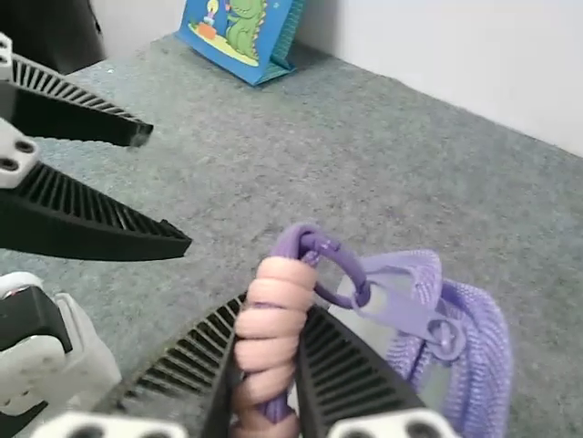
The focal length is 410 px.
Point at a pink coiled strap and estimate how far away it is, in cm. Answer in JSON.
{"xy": [271, 323], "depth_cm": 10.1}
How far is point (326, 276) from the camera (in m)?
0.366
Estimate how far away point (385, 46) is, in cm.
59.8
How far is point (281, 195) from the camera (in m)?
0.440
